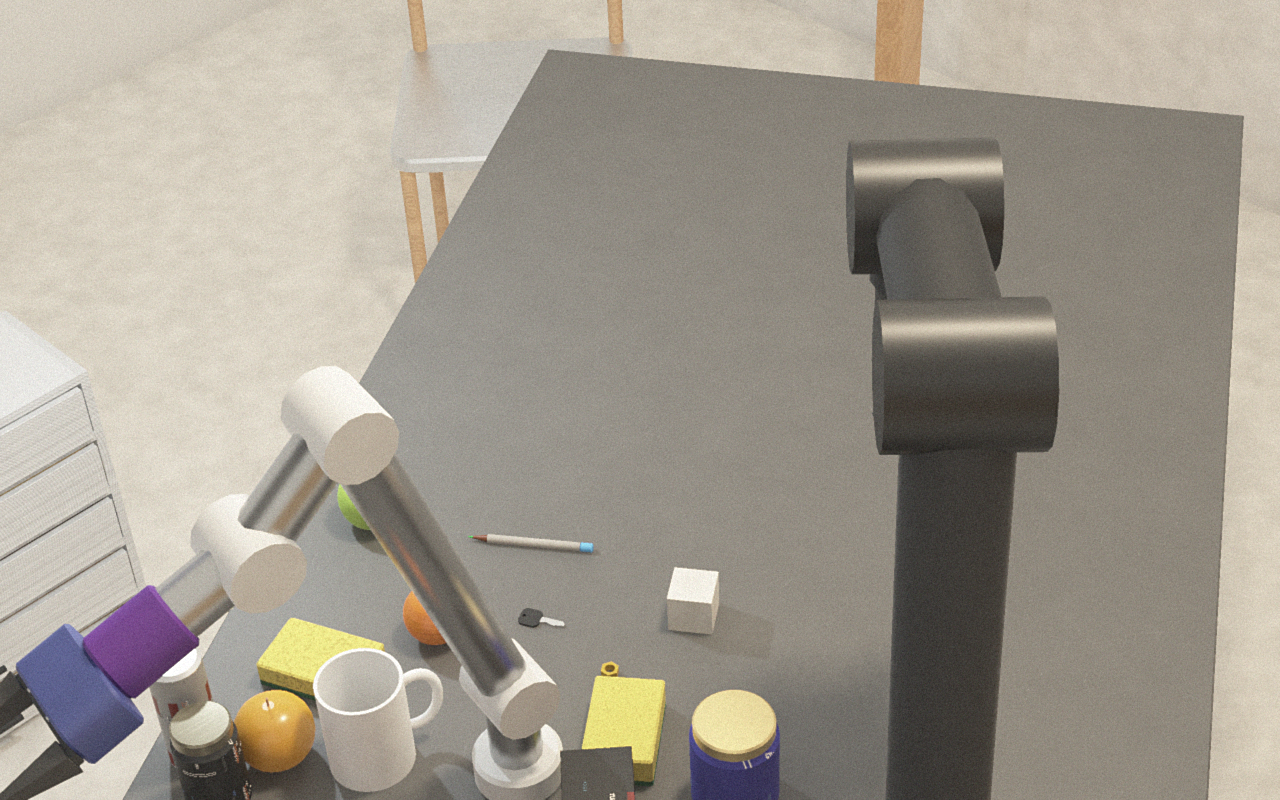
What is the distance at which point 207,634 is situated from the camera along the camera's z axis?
11.015ft

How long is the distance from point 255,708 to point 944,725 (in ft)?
2.282

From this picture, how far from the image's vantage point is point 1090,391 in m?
2.308

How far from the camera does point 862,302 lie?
2455mm

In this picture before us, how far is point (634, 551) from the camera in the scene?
213.6 centimetres

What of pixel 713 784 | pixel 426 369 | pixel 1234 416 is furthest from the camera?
pixel 1234 416

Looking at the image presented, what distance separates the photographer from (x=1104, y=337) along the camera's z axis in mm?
2384

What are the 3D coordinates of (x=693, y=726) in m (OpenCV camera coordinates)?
(0.048, 0.293, 1.810)

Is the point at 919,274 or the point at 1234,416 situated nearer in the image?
the point at 919,274

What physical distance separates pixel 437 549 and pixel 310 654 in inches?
16.10

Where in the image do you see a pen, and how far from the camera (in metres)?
(535,542), 2.140 metres

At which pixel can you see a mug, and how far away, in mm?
[377,732], 1852 mm

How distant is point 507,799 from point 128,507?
1920 mm

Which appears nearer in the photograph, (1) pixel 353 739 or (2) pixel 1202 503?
(1) pixel 353 739

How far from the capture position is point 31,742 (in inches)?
125.59

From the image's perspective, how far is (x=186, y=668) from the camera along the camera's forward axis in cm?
184.8

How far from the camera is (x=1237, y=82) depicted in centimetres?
407.3

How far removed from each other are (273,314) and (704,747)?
7.943 feet

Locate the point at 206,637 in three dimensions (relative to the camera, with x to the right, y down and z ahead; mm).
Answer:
(-720, 394, 3352)
